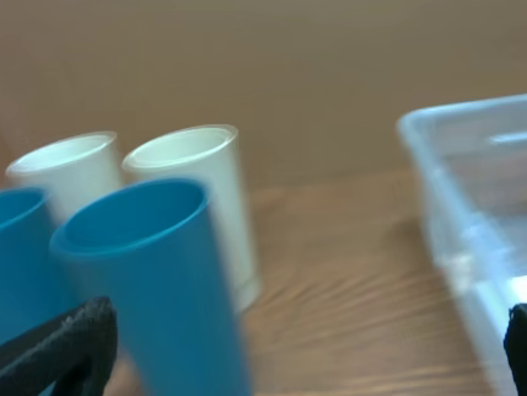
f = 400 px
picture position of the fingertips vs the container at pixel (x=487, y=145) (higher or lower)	lower
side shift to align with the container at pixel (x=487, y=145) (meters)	right: 0.18
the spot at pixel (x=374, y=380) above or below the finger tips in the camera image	below
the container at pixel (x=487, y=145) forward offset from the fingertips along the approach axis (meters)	0.32
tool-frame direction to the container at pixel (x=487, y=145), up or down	down
